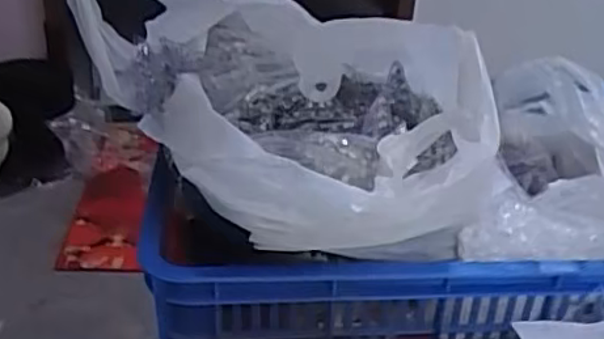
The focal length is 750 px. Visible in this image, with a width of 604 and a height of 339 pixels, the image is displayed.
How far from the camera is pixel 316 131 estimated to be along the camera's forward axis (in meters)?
0.61

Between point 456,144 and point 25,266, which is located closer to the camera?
point 456,144

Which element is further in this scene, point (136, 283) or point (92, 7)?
point (136, 283)

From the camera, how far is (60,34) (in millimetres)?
2258

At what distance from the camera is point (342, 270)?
59.3cm

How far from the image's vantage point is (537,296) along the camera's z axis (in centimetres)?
62.5

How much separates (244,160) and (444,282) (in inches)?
7.69

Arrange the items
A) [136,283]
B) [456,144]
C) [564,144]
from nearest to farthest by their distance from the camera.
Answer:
[456,144]
[564,144]
[136,283]

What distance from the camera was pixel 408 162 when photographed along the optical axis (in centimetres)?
61.1

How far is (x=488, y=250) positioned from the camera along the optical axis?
0.63 m

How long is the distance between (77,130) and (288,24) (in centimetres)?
174.3

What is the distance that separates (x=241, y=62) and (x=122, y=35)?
0.377 feet

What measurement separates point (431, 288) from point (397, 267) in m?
0.04

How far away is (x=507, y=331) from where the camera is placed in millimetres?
644

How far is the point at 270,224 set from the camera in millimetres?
548

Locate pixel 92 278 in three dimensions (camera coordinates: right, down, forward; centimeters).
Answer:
(-51.8, 26.9, 186.5)

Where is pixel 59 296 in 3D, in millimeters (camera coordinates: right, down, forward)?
(-576, 303, 1796)

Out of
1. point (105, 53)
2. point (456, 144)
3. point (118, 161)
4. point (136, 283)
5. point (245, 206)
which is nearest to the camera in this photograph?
point (245, 206)

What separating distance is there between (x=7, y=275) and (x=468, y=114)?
5.256 feet

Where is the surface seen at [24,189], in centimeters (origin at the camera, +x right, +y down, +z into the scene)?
(-79.5, 5.7, 217.8)

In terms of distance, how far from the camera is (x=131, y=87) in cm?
70.4

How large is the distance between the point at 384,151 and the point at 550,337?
0.688ft

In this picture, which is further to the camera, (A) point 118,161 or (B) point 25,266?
(A) point 118,161
